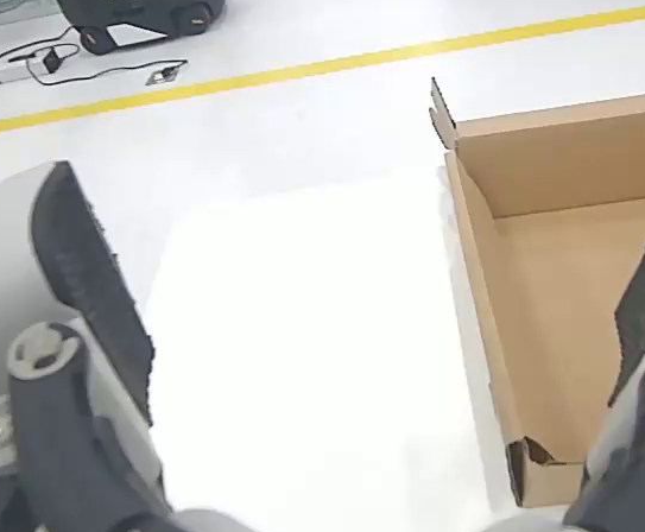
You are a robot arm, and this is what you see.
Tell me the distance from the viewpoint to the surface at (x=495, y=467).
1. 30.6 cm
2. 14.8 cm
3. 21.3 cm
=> 1.
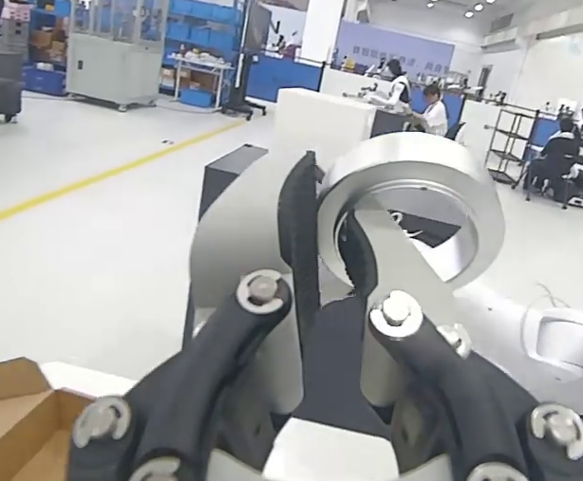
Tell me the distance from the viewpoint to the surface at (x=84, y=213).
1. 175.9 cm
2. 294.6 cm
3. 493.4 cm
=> 2.
